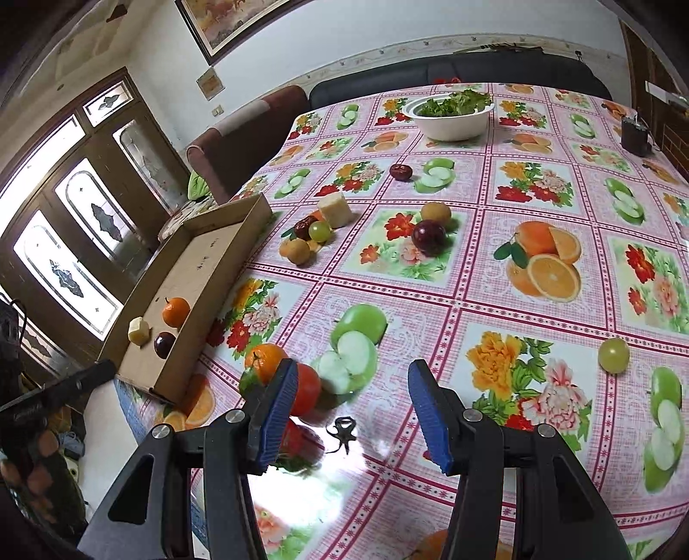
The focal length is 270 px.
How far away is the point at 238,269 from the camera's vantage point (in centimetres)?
30.1

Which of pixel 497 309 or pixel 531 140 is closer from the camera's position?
pixel 497 309

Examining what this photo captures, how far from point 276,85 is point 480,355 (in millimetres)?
2323

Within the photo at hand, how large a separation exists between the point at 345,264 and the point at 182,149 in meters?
3.578

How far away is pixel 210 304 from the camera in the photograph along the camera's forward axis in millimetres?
250

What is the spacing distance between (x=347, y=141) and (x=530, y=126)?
13.91 inches

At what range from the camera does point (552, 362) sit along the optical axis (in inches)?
4.98

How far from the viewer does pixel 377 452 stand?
5.28 inches

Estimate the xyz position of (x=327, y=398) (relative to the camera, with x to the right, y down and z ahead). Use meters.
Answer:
(-0.016, 0.068, 0.168)

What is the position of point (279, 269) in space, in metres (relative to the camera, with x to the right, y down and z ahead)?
(-0.078, -0.030, 0.281)

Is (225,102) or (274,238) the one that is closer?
(274,238)

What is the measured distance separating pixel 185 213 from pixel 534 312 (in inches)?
108.61

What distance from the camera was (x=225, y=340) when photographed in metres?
0.238

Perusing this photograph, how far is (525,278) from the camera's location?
16.9 cm

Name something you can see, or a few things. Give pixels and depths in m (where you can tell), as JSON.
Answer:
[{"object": "yellowish fruit", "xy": [435, 212], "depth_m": 0.221}, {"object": "lone grape", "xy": [614, 354]}, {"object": "dark plum", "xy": [165, 343], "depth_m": 0.232}, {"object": "cardboard tray", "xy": [202, 267], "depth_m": 0.339}, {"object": "pale chunk", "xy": [138, 331], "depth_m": 0.264}, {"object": "green grape", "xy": [320, 231], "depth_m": 0.273}]

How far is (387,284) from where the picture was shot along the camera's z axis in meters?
0.214

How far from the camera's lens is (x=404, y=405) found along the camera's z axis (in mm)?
148

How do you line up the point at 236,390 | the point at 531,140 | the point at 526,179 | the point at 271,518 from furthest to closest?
the point at 531,140 > the point at 526,179 > the point at 236,390 > the point at 271,518
